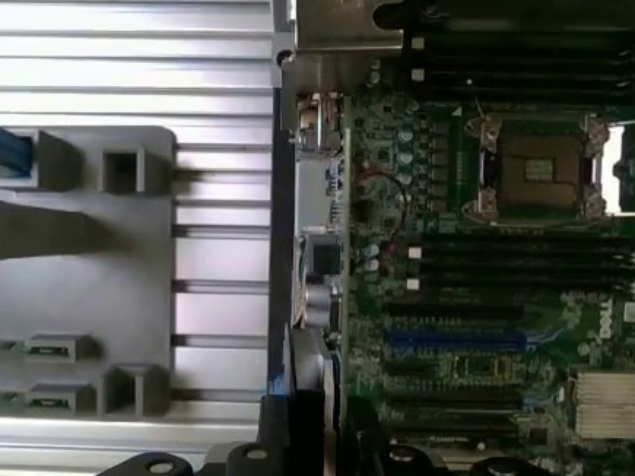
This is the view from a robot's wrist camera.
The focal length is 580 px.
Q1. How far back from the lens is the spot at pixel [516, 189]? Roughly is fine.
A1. 40 centimeters

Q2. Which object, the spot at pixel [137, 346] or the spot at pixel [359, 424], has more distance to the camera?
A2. the spot at pixel [137, 346]

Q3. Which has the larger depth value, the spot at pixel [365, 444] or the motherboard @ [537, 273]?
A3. the motherboard @ [537, 273]

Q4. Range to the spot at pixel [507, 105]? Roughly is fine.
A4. 40 centimeters

